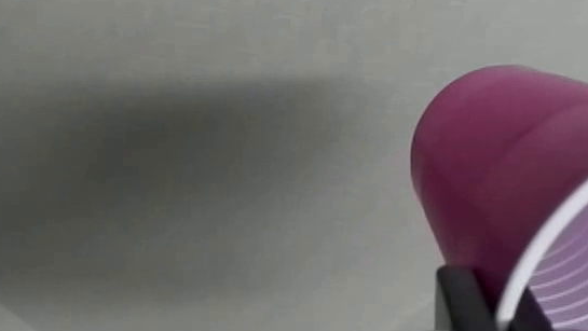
How far are point (382, 188) and point (510, 281) from each other in cm? Answer in a sentence.
=> The straight-line distance between point (382, 188) and point (510, 281) is 27 centimetres.
Point (382, 188) or point (510, 281), farther from camera? Answer in a sentence.
=> Comparing how far point (382, 188) and point (510, 281) are from the camera, the farther is point (382, 188).
Camera-to-point (229, 150) range in cm? Answer in a sentence.
=> Point (229, 150) is at a depth of 38 centimetres.
Determine whether point (359, 185) or point (126, 8) is closer to the camera. Answer in a sentence.
=> Out of point (359, 185) and point (126, 8), closest to the camera is point (126, 8).
Give an estimate of the distance between point (203, 19) and point (126, 8). (in cm) Answer in a sentence.
=> The distance separating point (203, 19) and point (126, 8) is roughly 3 centimetres.
what depth is point (203, 19) at
(in cm) Answer in a sentence.
=> Point (203, 19) is at a depth of 35 centimetres.
what is distance of point (121, 102) to the camera
(in cm) Answer in a sentence.
=> Looking through the camera, point (121, 102) is about 36 centimetres away.
